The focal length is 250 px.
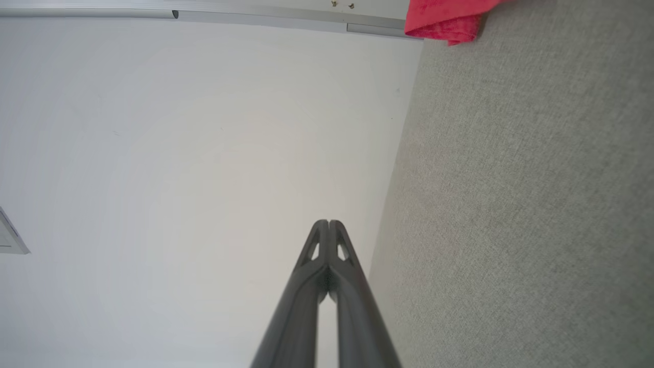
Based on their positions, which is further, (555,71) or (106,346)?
(106,346)

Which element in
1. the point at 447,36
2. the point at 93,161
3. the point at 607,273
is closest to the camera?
the point at 607,273

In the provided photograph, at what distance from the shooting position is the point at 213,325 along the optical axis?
0.804 metres

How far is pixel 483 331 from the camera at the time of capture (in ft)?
0.563

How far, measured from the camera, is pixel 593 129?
0.111 meters

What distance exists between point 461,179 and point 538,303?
102mm

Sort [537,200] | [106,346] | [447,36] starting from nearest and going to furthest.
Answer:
[537,200] < [447,36] < [106,346]

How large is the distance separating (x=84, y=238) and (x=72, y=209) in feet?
0.284

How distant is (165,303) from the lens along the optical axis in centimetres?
74.6

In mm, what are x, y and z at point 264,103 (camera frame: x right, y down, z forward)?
(-134, -177, 546)

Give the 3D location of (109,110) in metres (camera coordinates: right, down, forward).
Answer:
(-0.457, -0.158, 0.515)

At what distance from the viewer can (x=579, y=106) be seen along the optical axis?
118 millimetres

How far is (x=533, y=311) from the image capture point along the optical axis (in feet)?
0.449

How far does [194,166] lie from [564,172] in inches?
24.97

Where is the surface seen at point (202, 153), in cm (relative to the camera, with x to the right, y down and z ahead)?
(-28.5, -7.2, 57.6)

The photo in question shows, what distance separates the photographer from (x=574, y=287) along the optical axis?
11.6 centimetres

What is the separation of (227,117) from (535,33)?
533 millimetres

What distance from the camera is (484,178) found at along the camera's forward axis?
0.180m

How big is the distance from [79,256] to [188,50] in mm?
631

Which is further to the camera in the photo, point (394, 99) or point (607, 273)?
point (394, 99)

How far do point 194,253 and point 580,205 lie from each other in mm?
769

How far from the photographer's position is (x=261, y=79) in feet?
1.728
